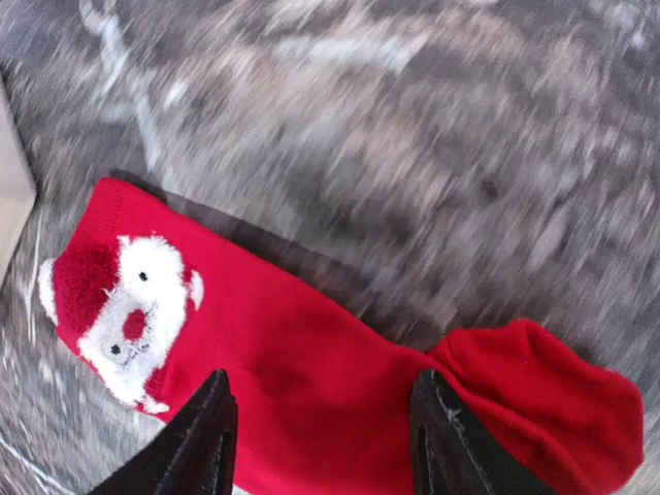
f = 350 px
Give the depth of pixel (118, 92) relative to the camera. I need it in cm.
12.0 centimetres
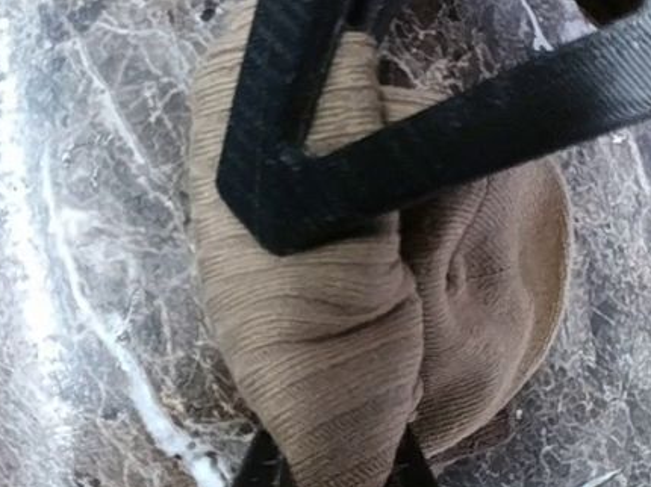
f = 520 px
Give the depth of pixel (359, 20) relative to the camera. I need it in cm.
6.8 centimetres
